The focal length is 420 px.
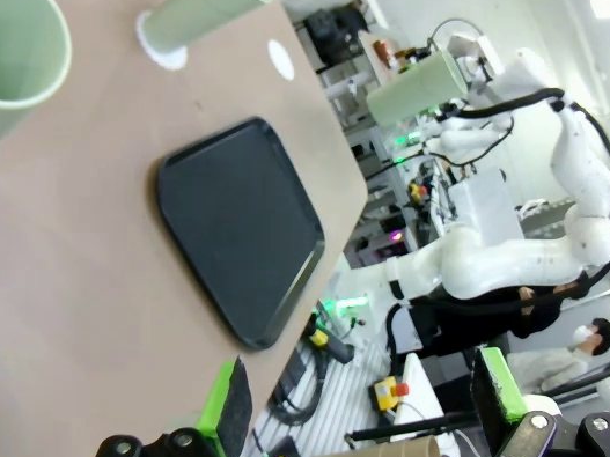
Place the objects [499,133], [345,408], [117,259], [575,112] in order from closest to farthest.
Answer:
[117,259] → [575,112] → [345,408] → [499,133]

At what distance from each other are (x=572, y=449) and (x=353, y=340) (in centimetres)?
98.1

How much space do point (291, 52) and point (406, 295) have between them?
652mm

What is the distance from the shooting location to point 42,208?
309 mm

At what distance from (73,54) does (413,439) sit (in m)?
0.793

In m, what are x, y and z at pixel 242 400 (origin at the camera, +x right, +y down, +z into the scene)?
(-0.019, 0.052, 0.121)

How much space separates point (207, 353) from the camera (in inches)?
17.03

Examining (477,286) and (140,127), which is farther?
(477,286)

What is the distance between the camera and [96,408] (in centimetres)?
29.5

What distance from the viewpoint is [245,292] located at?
0.528 meters

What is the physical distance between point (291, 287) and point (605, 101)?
3972mm

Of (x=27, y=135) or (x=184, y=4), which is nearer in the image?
(x=27, y=135)

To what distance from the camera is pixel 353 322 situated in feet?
3.421

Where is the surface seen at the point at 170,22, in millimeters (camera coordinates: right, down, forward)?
(-171, -256, 469)

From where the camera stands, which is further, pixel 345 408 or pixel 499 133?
pixel 499 133

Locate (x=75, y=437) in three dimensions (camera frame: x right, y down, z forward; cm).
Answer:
(-18.0, 16.2, 26.7)

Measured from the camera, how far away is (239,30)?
738mm

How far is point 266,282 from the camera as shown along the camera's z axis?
0.576 metres

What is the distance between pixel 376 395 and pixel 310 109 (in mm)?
765

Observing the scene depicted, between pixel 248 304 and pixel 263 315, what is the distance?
0.033m

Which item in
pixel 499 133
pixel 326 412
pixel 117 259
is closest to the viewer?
pixel 117 259

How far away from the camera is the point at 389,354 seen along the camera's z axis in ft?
4.200

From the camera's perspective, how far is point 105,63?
0.416m
